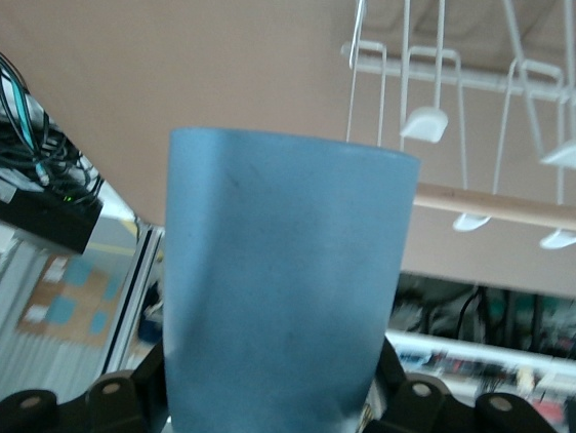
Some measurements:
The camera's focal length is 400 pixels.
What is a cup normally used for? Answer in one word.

Drinking

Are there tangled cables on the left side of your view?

Yes, there are.

What is the depth value of the point at x=371, y=132, in cm?

47.2cm.

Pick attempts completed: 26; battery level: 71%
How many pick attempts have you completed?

26 pick attempts

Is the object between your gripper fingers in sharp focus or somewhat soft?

Somewhat soft

What's the camera's distance to the cup seen at x=288, y=309, in cm?

11.4cm.

